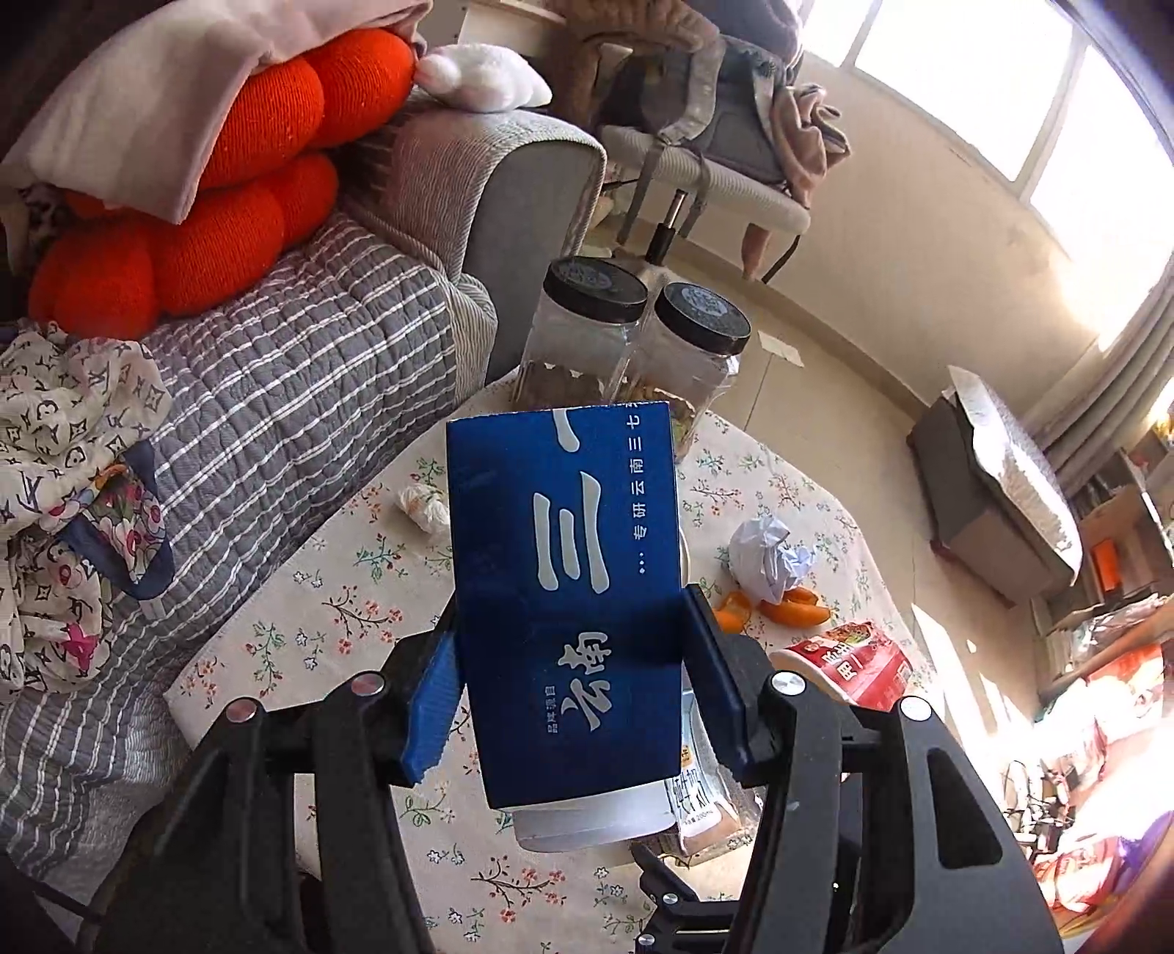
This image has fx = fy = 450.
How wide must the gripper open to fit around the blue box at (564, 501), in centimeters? 5.4 cm.
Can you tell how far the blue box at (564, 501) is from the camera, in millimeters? 105 mm.
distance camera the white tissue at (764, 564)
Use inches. 14.0 in.
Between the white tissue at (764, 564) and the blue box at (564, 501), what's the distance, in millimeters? 303 mm.
